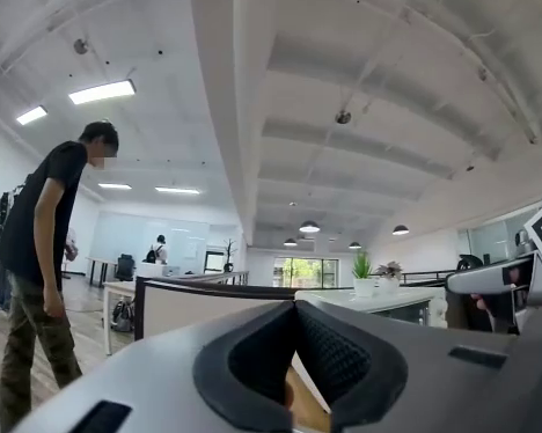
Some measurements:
distance camera to the spot at pixel column 400, row 244 (m)	5.02
the spot at pixel column 181, row 163 distance to camera (m)	4.45
the spot at pixel column 440, row 227 to the spot at pixel column 400, row 244 straight line (m)	1.51
Euclidean the spot at pixel column 197, row 300–the spot at pixel column 326, row 70 (m)	2.85
depth reading for the spot at pixel column 197, row 300 (m)	0.56
lens-to-spot at pixel column 326, row 70 distance (m)	1.91
